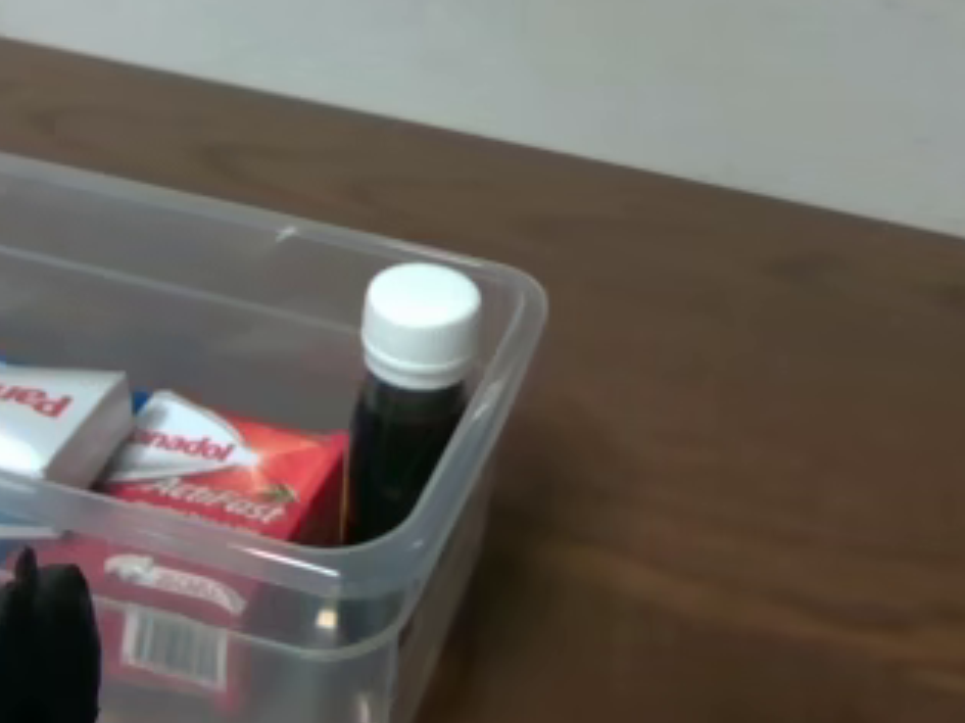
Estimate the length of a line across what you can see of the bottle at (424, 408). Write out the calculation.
True size ≈ 2.7 cm
Edge pixels: (360, 401), (460, 412)
Size in pixels = √((460 - 360)² + (412 - 401)²) = 101 px
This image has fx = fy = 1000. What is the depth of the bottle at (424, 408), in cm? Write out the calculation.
Distance from the camera = focal length × true size / size in pixels = 1000 × 2.7 / 101 = 26.7 cm
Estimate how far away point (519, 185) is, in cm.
59.7
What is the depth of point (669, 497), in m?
0.37
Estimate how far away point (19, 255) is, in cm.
33.9
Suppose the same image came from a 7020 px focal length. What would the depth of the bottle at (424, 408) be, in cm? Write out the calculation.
Distance from the camera = focal length × true size / size in pixels = 7020 × 2.7 / 101 = 187.7 cm
